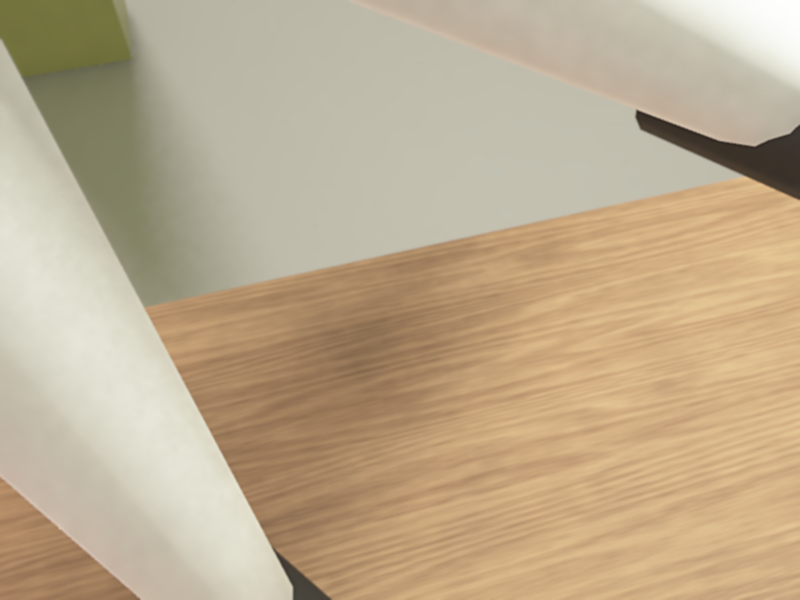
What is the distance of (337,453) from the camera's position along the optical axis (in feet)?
1.707

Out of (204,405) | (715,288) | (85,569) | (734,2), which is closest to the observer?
(734,2)

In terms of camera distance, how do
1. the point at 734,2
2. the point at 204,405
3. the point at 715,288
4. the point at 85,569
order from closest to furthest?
the point at 734,2, the point at 85,569, the point at 204,405, the point at 715,288

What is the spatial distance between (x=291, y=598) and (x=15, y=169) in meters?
0.270

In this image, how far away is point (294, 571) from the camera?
1.182ft

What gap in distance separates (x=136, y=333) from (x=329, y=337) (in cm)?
42.0

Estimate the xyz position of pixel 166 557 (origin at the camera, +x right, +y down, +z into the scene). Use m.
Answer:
(-0.067, 0.074, 0.217)

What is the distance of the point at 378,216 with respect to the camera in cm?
166.0

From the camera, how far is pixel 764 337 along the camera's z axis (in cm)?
57.5

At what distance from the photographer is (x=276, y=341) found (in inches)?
22.79

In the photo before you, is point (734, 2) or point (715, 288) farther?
point (715, 288)

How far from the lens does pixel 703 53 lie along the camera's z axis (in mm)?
162

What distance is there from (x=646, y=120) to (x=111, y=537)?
0.199 metres

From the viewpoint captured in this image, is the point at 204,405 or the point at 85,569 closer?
the point at 85,569

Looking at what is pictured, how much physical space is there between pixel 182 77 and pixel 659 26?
79.03 inches

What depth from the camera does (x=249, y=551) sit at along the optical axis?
0.862 ft

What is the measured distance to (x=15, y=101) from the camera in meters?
0.116

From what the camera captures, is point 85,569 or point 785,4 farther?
point 85,569

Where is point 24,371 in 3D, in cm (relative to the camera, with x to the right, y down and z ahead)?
(-6.8, 1.3, 13.6)

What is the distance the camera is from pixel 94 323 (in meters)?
0.145

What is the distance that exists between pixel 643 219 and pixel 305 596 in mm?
449

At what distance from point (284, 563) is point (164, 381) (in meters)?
0.213

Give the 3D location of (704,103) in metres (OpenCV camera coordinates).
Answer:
(0.073, -0.047, 0.182)
